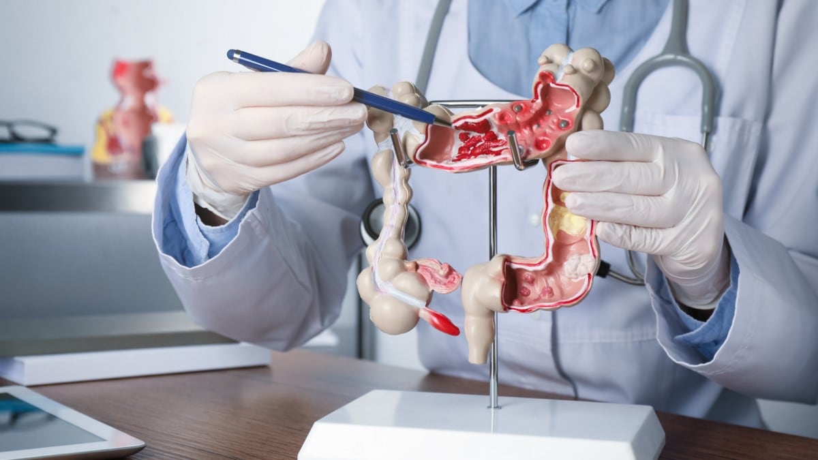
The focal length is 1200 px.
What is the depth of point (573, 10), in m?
0.909
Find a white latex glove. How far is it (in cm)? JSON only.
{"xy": [653, 206], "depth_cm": 69.1}
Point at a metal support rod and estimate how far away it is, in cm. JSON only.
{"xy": [491, 255], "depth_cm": 74.0}
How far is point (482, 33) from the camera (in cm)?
94.0
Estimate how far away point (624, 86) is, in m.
0.889
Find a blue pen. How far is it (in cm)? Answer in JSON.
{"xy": [356, 97], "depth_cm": 68.7}
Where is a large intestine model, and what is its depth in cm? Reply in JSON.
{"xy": [475, 150], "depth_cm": 70.9}
